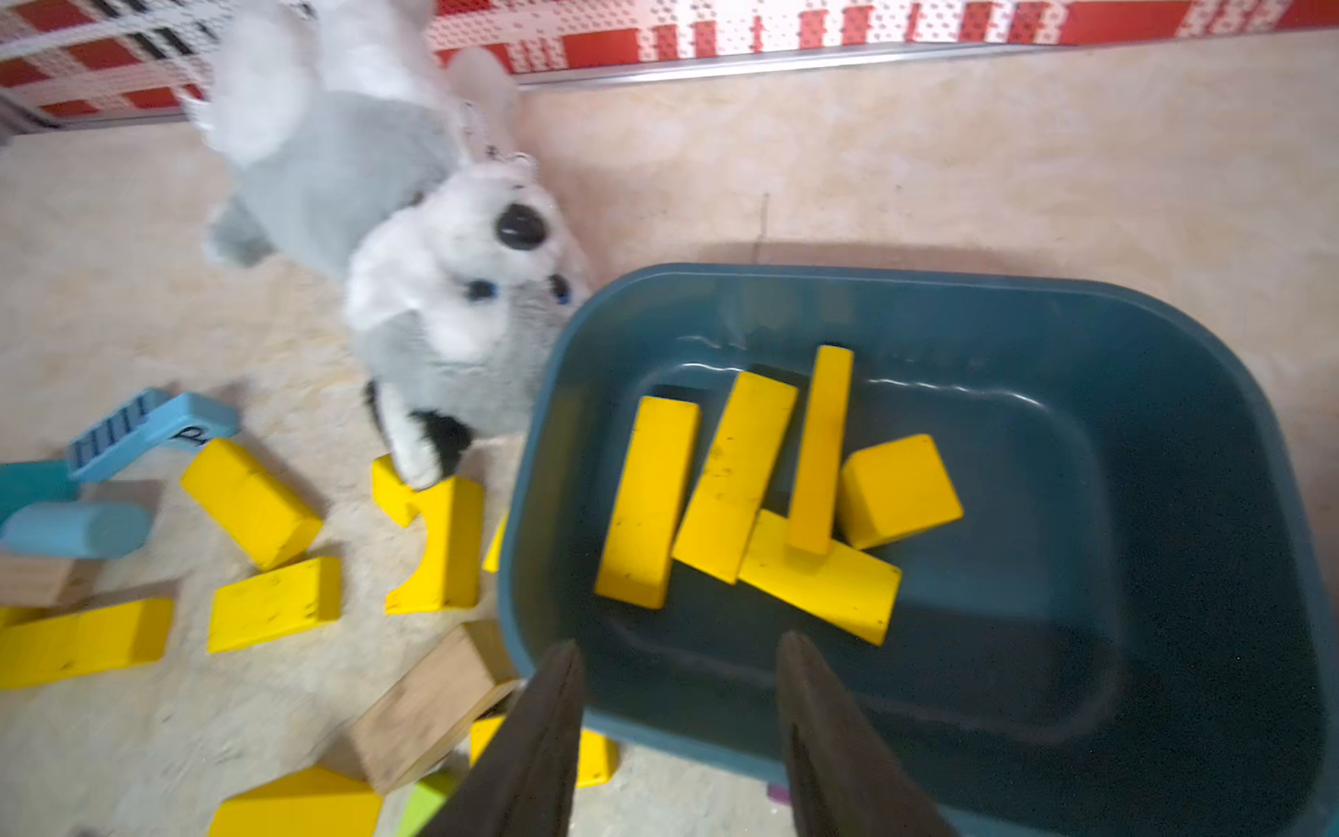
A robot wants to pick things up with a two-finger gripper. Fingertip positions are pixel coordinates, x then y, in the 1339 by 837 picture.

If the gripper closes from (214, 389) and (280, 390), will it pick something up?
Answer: No

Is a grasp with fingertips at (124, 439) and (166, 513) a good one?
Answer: No

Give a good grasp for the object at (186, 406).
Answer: [[167, 486], [232, 368]]

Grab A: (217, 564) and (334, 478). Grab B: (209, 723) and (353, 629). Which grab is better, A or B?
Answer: A

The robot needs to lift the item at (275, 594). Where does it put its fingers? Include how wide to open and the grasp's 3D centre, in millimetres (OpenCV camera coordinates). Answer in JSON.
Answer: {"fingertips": [[230, 559], [331, 487]], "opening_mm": 65, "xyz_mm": [-222, 58, 264]}

